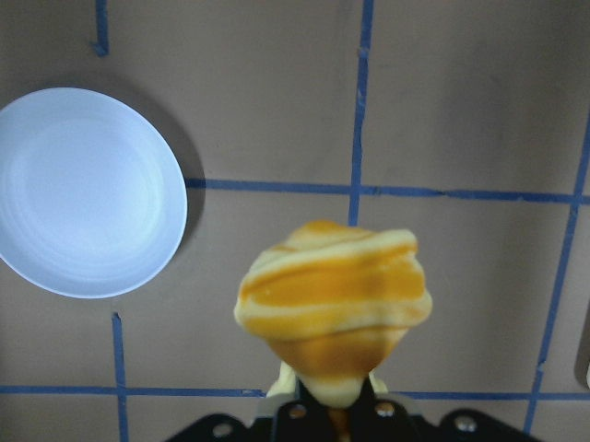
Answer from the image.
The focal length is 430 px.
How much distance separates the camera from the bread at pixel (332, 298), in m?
Approximately 0.124m.
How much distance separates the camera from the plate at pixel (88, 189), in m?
Approximately 0.426m.
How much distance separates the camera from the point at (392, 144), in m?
Approximately 0.433m.
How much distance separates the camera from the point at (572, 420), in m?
Approximately 0.527m.
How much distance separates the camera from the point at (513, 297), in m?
Approximately 0.482m.
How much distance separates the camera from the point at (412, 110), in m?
Approximately 0.426m.
